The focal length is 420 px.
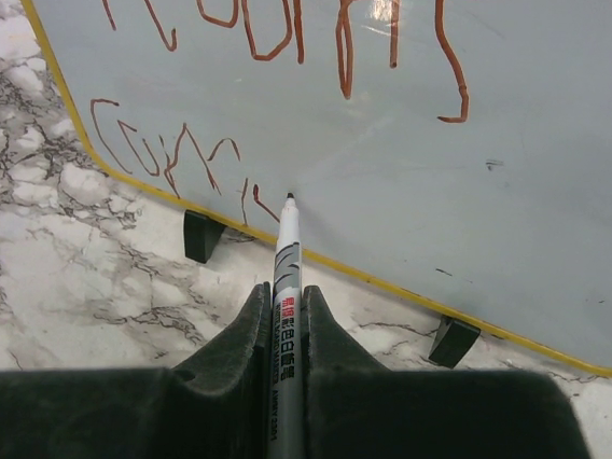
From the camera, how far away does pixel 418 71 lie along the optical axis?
0.453 feet

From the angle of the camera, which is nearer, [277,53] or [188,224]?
[277,53]

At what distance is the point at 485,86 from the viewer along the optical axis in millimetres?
132

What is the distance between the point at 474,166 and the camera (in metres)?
0.15

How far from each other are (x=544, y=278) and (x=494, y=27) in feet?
0.33

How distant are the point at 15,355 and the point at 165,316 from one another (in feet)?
0.30

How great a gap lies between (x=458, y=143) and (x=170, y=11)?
114 mm

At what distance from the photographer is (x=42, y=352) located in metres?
0.24

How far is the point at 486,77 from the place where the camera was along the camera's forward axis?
0.13 m

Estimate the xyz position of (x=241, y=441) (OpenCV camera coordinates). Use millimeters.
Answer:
(-10, 34, 67)

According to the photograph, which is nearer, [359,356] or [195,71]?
[359,356]

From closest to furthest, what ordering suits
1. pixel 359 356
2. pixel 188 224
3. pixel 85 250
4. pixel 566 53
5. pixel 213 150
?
pixel 359 356
pixel 566 53
pixel 213 150
pixel 188 224
pixel 85 250

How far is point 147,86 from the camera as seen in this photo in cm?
18.4

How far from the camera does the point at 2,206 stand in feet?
0.90

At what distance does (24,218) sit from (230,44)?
197mm

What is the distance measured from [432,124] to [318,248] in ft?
0.30

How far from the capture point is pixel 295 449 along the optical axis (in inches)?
3.32

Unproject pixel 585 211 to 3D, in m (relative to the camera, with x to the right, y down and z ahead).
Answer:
(0.096, -0.006, 0.143)

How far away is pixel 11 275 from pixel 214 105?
18.1 centimetres

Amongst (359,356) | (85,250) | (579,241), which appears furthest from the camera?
(85,250)

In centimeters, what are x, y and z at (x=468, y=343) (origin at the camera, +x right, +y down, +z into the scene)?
(7.6, 5.3, 19.5)

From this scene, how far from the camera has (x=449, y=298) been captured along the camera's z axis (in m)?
0.20
